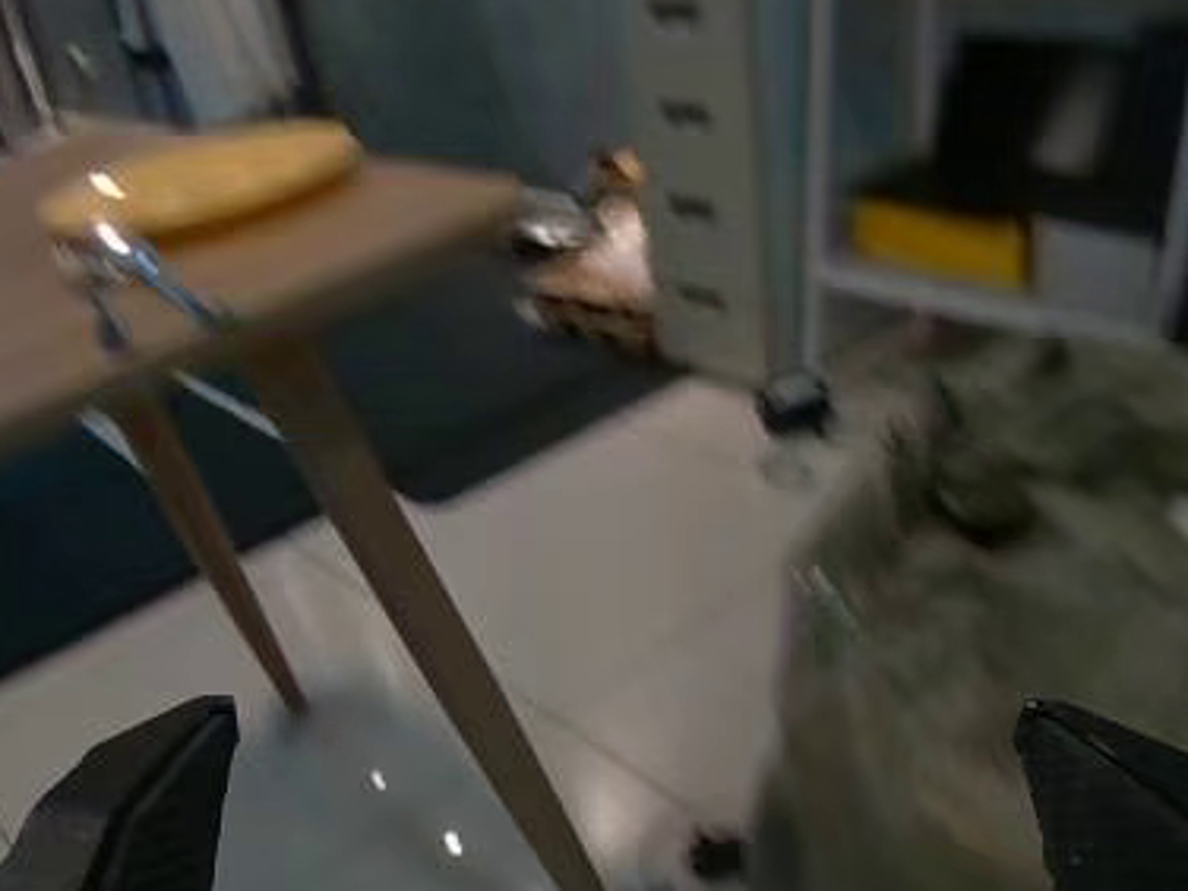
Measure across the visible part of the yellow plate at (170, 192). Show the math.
True size ≈ 20.6 cm
Edge pixels: (52, 232), (349, 133)
Apparent size = √((349 − 52)² + (232 − 133)²) = 313 px
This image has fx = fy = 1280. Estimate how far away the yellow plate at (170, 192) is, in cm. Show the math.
Distance from the camera = focal length × true size / apparent size = 1280 × 20.6 / 313 = 84.2 cm
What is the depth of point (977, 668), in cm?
76.1
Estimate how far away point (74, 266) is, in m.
0.78
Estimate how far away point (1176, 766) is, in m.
0.09
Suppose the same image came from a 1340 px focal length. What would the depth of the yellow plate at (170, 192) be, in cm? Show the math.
Distance from the camera = focal length × true size / apparent size = 1340 × 20.6 / 313 = 88.2 cm
